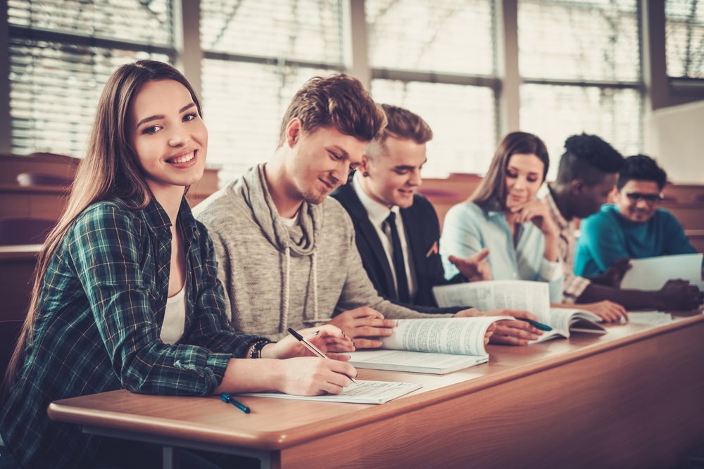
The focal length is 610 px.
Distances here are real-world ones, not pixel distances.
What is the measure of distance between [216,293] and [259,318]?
0.27 meters

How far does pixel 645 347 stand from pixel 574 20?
272 inches

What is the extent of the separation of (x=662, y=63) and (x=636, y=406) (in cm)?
739

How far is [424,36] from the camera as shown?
6.98 m

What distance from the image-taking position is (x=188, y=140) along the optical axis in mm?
1176

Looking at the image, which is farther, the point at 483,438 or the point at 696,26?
the point at 696,26

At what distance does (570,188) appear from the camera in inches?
104

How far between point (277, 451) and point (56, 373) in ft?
1.69

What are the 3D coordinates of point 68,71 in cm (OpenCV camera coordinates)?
(-249, -144, 534)

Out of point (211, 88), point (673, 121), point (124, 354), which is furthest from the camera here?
point (673, 121)

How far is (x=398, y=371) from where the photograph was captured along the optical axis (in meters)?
1.11

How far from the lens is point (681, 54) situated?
7.81m

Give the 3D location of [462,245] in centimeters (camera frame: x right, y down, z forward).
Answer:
(40, 4, 220)

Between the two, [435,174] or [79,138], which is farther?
[435,174]

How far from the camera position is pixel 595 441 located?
1403 mm

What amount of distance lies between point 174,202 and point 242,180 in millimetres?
409

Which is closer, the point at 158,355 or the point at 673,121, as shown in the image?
the point at 158,355

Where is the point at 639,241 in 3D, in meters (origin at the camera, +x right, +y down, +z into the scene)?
(1.39, 0.03, 2.93)

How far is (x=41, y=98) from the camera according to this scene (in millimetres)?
5227

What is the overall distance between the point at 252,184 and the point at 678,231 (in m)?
2.37

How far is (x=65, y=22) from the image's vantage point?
5293 mm

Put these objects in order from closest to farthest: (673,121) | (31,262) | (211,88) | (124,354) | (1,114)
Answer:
(124,354) < (31,262) < (1,114) < (211,88) < (673,121)

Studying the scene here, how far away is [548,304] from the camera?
5.22 ft
